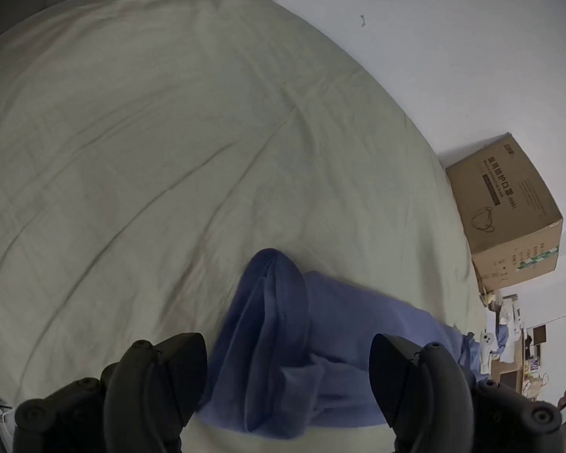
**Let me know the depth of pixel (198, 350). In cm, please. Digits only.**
9.3

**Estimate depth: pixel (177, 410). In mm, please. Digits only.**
61

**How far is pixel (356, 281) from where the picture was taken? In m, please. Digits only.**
0.218

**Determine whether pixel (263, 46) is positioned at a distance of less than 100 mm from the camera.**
No

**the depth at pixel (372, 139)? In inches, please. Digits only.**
15.9

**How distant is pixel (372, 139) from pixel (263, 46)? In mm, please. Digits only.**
277

